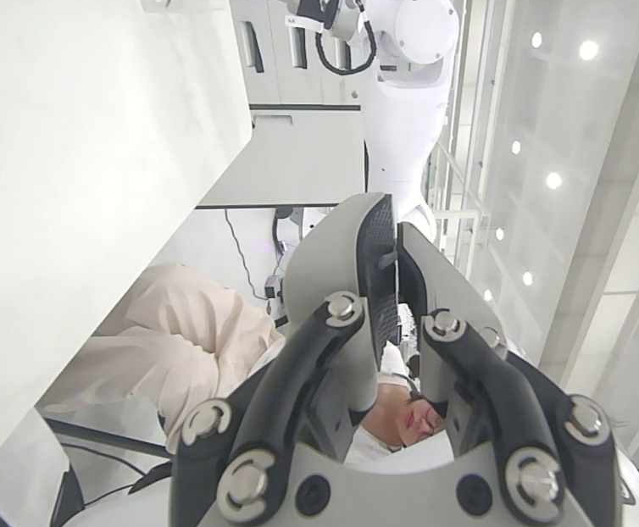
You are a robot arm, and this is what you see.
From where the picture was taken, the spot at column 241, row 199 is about 1.5 m away.
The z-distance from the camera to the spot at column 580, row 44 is 2.8 m.
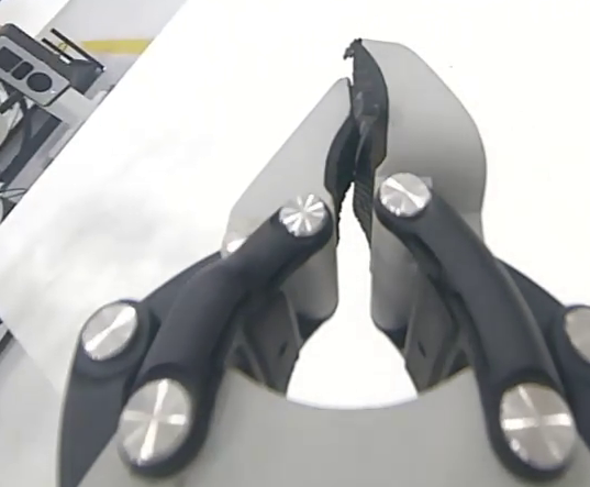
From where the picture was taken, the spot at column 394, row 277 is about 0.1 m away.
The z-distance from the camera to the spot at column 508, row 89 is 0.3 m.
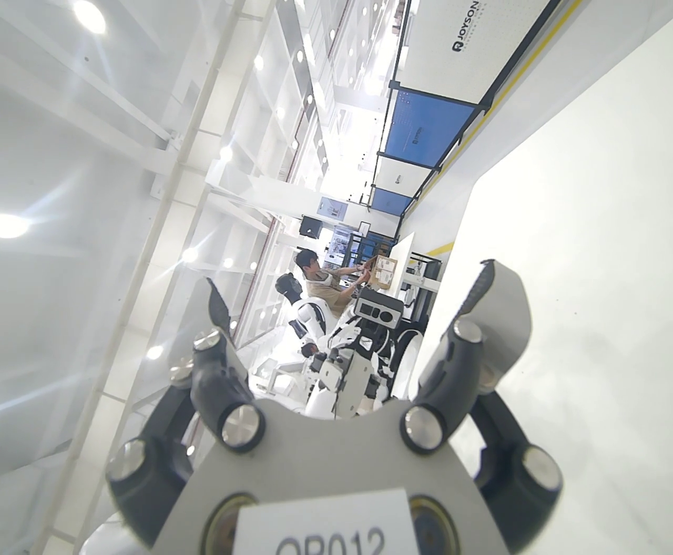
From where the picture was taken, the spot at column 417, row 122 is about 3.0 m away.
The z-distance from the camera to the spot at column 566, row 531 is 0.2 m.
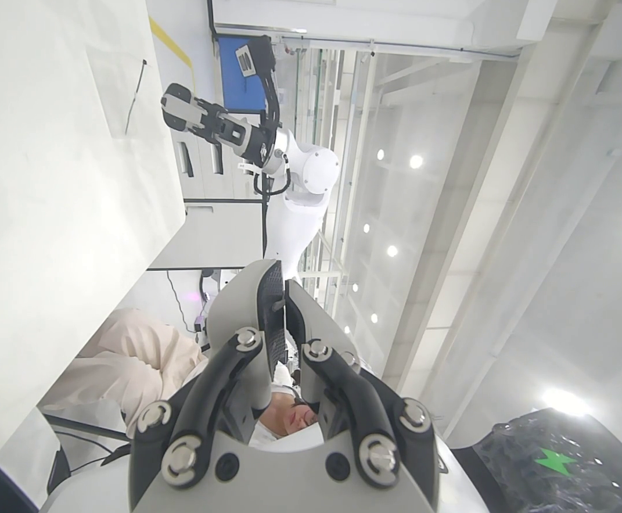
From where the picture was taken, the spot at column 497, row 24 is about 2.5 m away.
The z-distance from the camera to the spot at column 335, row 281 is 5.3 m.
